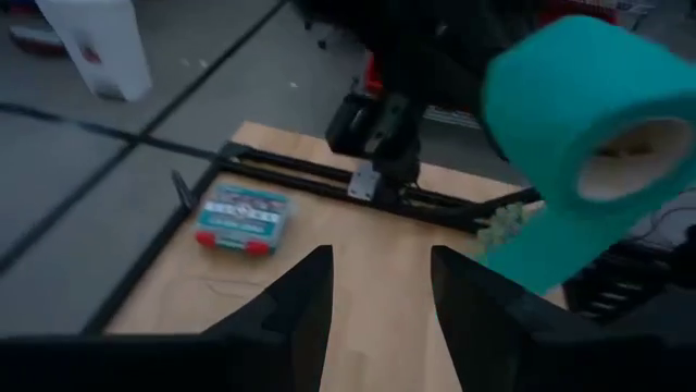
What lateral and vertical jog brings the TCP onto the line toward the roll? right 2.3 inches and up 2.0 inches
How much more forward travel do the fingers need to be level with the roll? 0.3 inches
